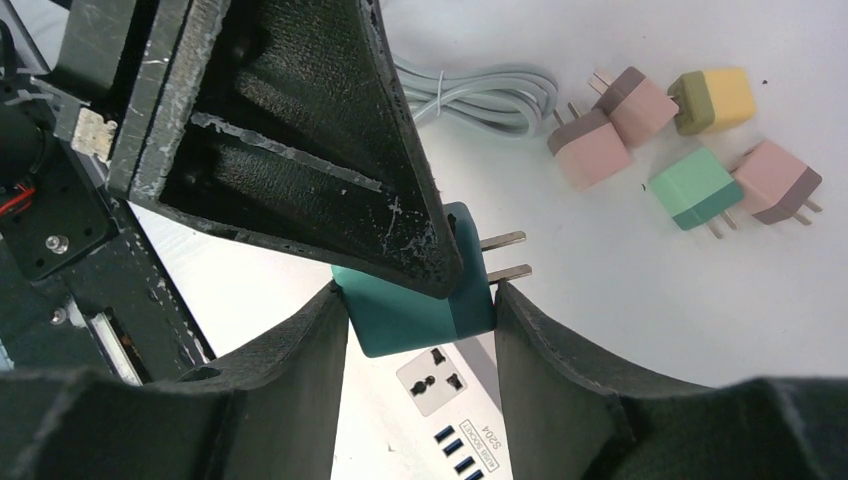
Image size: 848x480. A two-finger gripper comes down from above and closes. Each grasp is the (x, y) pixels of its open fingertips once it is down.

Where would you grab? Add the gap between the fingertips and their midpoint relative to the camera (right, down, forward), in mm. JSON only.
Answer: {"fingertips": [[573, 107], [638, 176]], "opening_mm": 69, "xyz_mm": [131, -72, 316]}

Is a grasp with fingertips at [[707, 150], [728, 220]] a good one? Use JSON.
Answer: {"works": true}

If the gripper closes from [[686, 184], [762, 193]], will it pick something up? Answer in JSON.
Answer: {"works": false, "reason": "too_narrow"}

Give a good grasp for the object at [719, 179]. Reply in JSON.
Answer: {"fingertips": [[717, 145], [736, 229]]}

